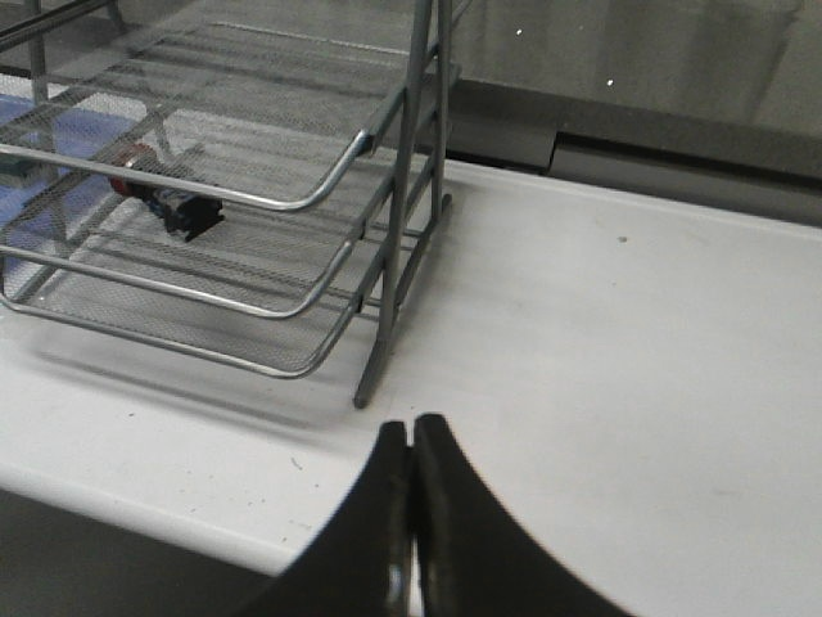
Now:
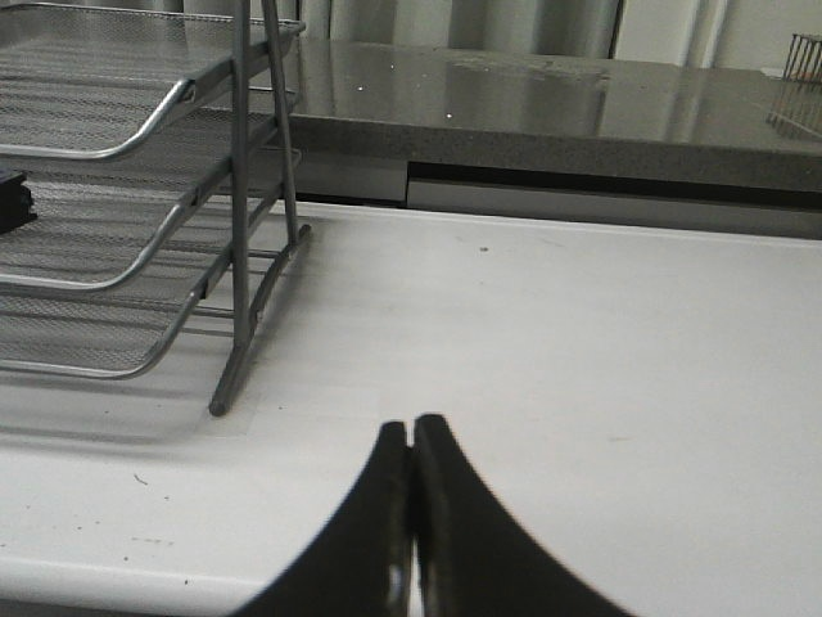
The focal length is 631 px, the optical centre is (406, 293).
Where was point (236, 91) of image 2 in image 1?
[406, 118]
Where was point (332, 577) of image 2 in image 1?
on the gripper
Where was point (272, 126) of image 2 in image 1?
[432, 119]
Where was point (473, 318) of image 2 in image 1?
[601, 326]
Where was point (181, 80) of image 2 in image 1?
[362, 135]
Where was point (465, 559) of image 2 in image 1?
on the gripper
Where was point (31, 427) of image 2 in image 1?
[210, 396]
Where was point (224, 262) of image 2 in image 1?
[377, 271]
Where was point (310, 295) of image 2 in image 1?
[445, 279]
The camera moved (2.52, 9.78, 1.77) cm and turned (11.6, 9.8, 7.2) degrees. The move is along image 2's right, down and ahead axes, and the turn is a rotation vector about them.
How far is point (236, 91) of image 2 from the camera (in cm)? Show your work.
Match in image 1: (406, 118)
Lens distortion: small
Corrected for the turn = (406, 118) rotated by (-11.6, -9.8, -7.2) degrees = (285, 256)
Shift in y = 256 − 91 = 165 px
Pixels from centre = 256 − 293 = -37 px
Depth = (focal length × move down − pixels from centre × move ahead) / shift = (631 × 9.78 − (-37) × 1.77) / 165 = (6171.18 − (-65.49)) / 165 = 6236.67 / 165 = 37.8 cm
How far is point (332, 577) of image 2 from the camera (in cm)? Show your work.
Match in image 1: it moves with the camera, so can't triangulate
Estimated depth ≈ 6.7 cm
